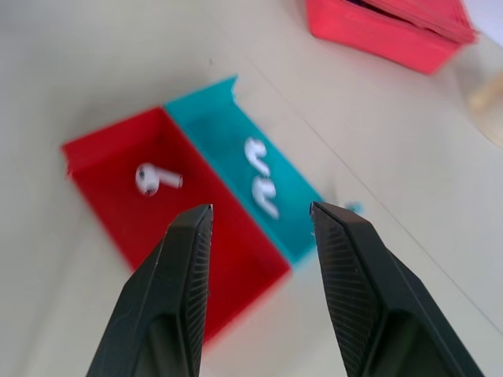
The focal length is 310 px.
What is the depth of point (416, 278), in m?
0.06
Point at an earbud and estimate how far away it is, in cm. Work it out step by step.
Location: (151, 176)
Edge pixels: (153, 194), (162, 169)
Size in the image = √((162 − 153)² + (194 − 169)²) = 27 px
Actual size ≈ 2.1 cm
Depth = focal length × actual size / size in the image = 310 × 2.1 / 27 = 24.1 cm
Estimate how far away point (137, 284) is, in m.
0.07
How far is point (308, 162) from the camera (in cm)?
32.1
